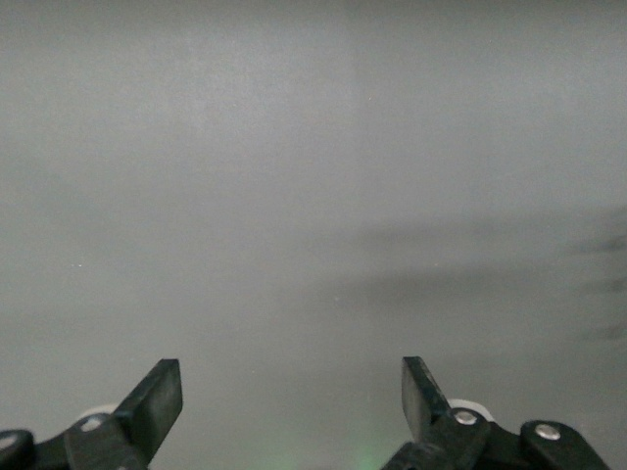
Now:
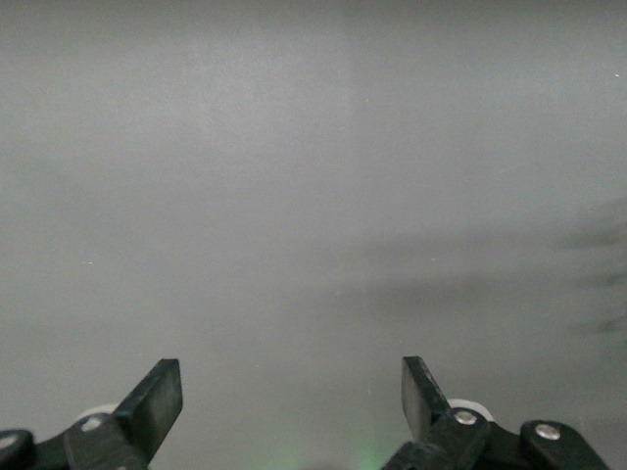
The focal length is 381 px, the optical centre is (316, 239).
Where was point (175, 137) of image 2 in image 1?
[169, 135]
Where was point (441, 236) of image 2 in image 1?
[444, 240]
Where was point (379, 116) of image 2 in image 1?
[382, 115]
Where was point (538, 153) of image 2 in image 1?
[545, 155]
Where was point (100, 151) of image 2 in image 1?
[89, 149]
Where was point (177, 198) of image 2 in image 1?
[171, 199]
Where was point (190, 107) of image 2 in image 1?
[184, 104]
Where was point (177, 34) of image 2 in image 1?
[170, 27]
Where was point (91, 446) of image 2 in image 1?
on the gripper
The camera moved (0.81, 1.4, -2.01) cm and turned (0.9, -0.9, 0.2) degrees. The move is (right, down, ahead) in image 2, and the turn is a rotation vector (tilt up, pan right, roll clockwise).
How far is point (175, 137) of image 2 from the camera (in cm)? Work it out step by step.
In image 1: (169, 135)
Lens distortion: small
Without the rotation = (169, 135) rotated by (-0.9, 0.9, -0.2) degrees = (176, 142)
Shift in y = 142 - 137 = 5 px, too small to triangulate
Depth ~ 55.2 cm
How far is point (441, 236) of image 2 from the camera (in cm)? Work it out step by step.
In image 1: (444, 240)
Lens distortion: small
Without the rotation = (444, 240) rotated by (-0.9, 0.9, -0.2) degrees = (451, 246)
Shift in x = 451 - 441 = 10 px
Pixels from centre = 451 - 316 = 135 px
Depth = (focal length * move right - pixels from centre * move ahead) / shift = (381 * 0.81 - 135 * (-2.01)) / 10 = (308.61 - (-271.35)) / 10 = 579.96 / 10 = 58.0 cm
